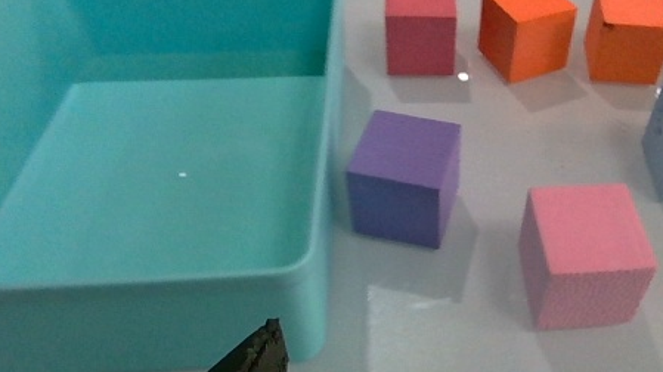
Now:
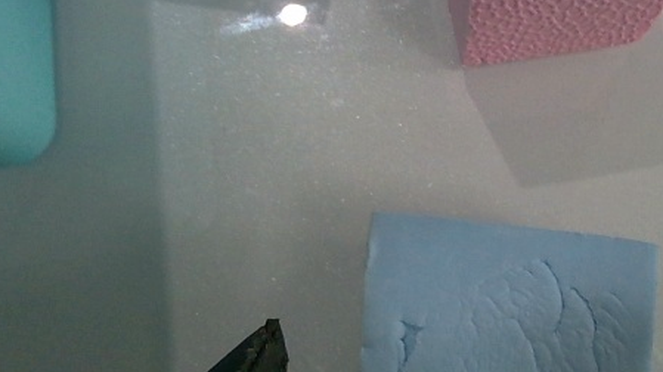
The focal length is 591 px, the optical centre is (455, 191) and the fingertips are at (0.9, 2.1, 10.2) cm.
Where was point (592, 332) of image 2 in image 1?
out of view
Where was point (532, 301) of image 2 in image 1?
out of view
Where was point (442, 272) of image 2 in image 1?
out of view
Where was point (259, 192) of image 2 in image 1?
out of view
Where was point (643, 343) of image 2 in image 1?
out of view
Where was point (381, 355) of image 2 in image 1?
out of view
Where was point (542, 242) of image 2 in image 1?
out of view
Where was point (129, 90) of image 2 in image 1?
[358, 330]
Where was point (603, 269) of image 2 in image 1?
out of view
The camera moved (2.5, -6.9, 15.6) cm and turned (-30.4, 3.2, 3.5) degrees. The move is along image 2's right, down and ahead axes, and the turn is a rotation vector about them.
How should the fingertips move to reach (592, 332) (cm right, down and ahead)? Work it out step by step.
Match in image 1: out of view, so can't triangulate
Estimated depth ≈ 11.5 cm
Right of the camera = (x - centre x) × depth / focal length = (592 - 455) × 11.5 / 591 = 2.7 cm
Down from the camera = (y - centre y) × depth / focal length = (332 - 191) × 11.5 / 591 = 2.7 cm
From the fingertips = (right, down, depth) - fingertips = (2.7, 2.7, 11.5) - (0.9, 2.1, 10.2) = (1.8, 0.6, 1.3) cm
Between the fingers? maybe
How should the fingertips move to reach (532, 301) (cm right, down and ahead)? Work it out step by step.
Match in image 1: out of view, so can't triangulate
Estimated depth ≈ 11.6 cm
Right of the camera = (x - centre x) × depth / focal length = (532 - 455) × 11.6 / 591 = 1.5 cm
Down from the camera = (y - centre y) × depth / focal length = (301 - 191) × 11.6 / 591 = 2.2 cm
From the fingertips = (right, down, depth) - fingertips = (1.5, 2.2, 11.6) - (0.9, 2.1, 10.2) = (0.6, 0.1, 1.4) cm
Between the fingers? maybe
